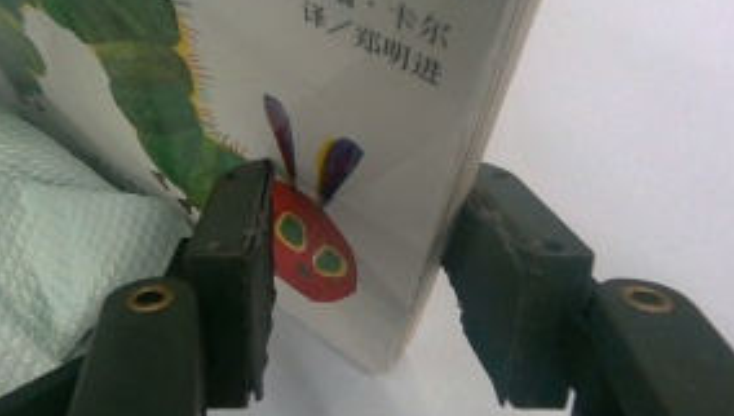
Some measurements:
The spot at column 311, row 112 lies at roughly seven centimetres from the camera.
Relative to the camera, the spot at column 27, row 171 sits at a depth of seventeen centimetres.
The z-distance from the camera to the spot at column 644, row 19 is twenty-four centimetres.
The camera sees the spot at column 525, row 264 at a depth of seven centimetres.
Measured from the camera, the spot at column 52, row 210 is sixteen centimetres away.
